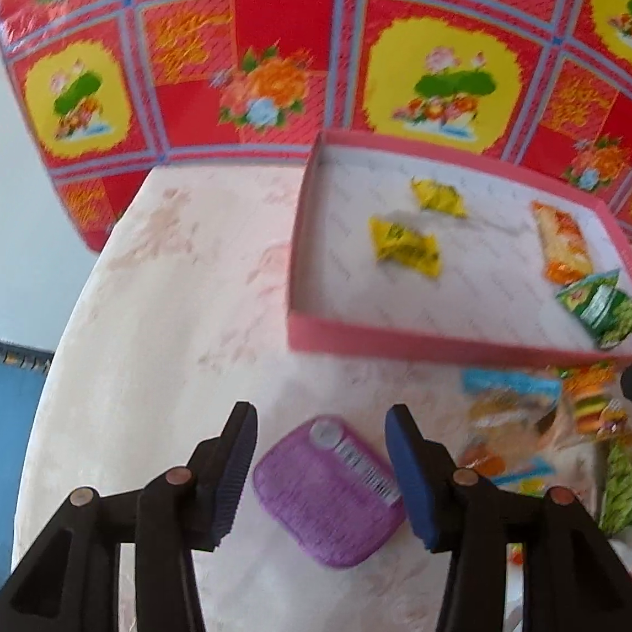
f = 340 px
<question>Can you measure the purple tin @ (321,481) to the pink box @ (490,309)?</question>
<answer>5.5 in</answer>
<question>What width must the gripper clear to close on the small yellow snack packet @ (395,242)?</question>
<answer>0.8 in</answer>
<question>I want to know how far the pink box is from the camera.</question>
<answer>7.3 in</answer>
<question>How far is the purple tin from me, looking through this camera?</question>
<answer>4.7 in</answer>
